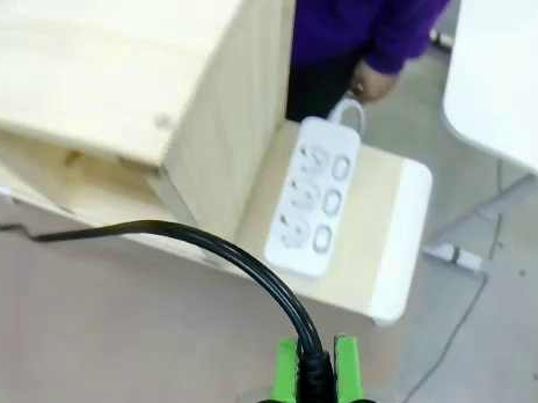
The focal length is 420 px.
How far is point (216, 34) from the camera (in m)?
0.193
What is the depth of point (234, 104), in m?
0.268
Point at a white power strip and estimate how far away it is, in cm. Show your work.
Pixel: (300, 241)
Edge pixels: (283, 188), (343, 206)
Size in the image = √((343 - 283)² + (206 - 188)²) = 63 px
Physical size ≈ 6.7 cm
Depth = focal length × physical size / size in the image = 420 × 6.7 / 63 = 44.7 cm
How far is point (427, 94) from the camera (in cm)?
165.5
